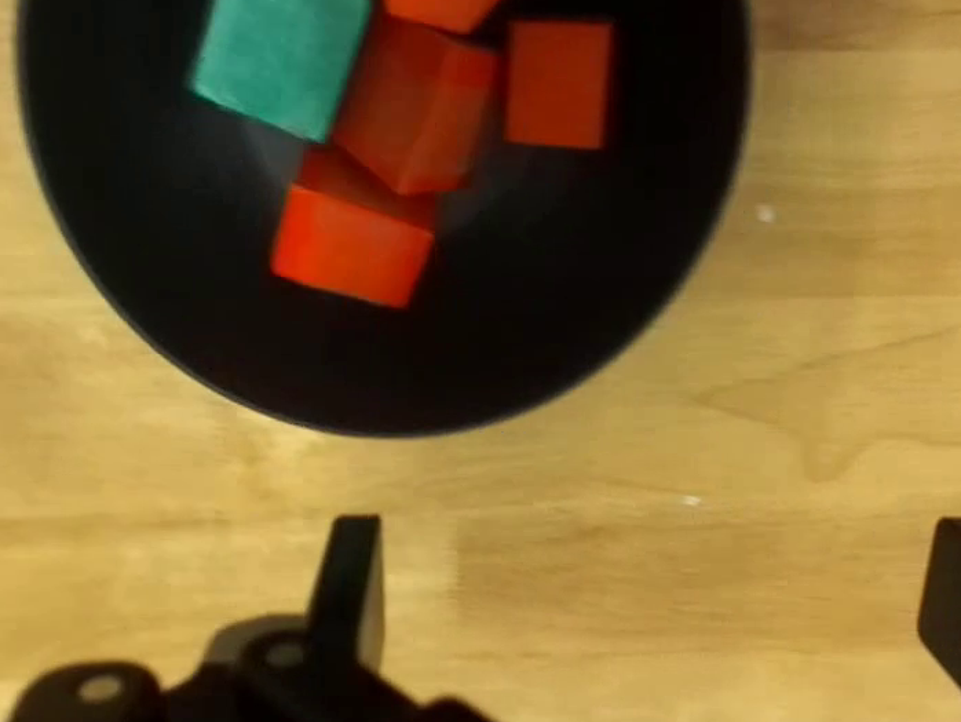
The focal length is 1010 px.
depth of the red block located at (353,232): 0.272 m
the red block located at (353,232) span across: 0.041 m
